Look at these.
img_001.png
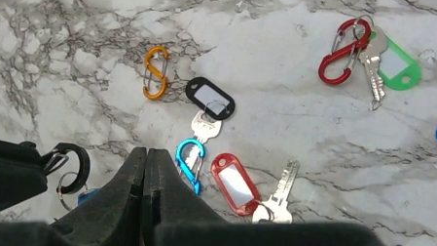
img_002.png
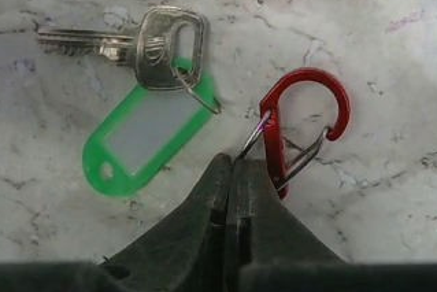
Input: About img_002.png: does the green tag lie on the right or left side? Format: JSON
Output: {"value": "left"}
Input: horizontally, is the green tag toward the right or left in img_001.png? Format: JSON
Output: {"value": "right"}
